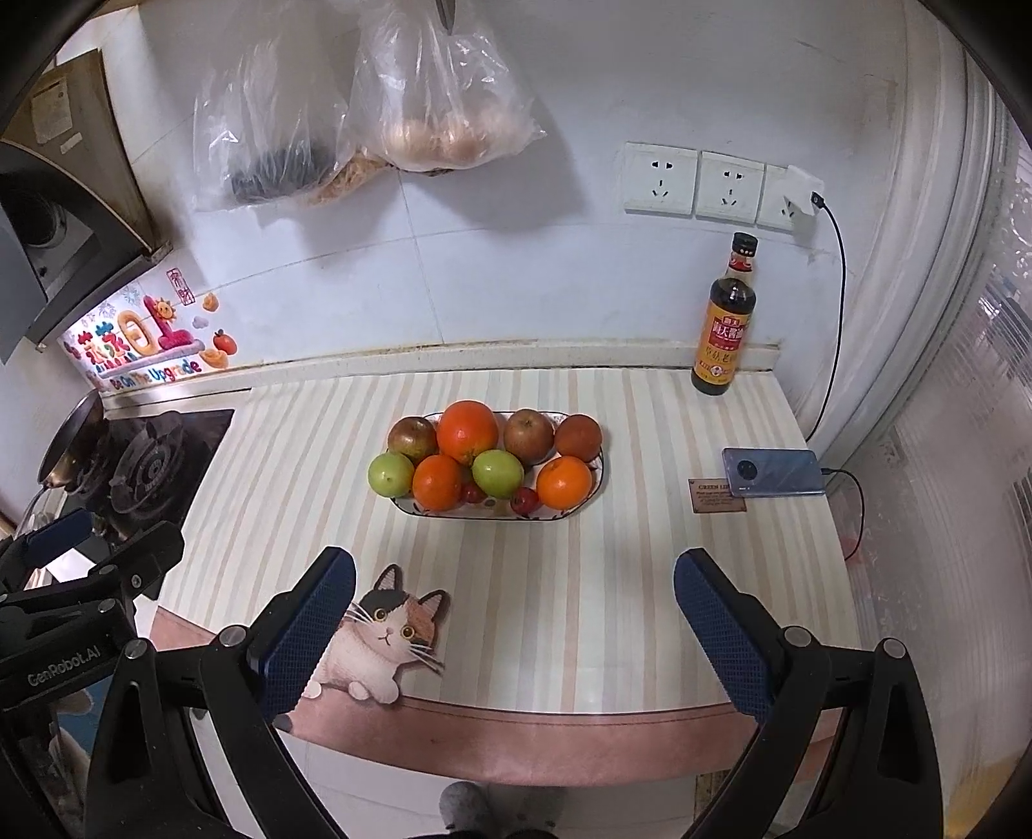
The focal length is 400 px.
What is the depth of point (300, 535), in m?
0.471
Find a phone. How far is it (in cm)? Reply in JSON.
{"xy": [758, 473], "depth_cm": 45.1}
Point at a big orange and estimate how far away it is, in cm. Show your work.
Position in the image: (467, 429)
Opposite edges: (452, 458), (484, 404)
Apparent span = sqrt((484 - 452)^2 + (458 - 404)^2) = 63 px
True span: about 7.4 cm
Depth = focal length * true span / apparent span = 400 * 7.4 / 63 = 47.0 cm
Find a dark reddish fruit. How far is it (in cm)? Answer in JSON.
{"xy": [524, 502], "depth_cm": 43.4}
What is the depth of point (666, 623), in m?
0.365
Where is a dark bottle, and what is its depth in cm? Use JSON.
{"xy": [733, 301], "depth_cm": 42.6}
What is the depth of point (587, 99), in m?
0.301
